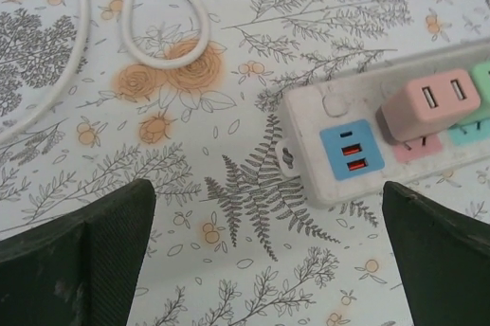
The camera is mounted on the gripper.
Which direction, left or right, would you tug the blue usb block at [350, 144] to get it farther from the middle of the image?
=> Right.
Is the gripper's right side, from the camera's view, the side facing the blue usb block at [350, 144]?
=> Yes.
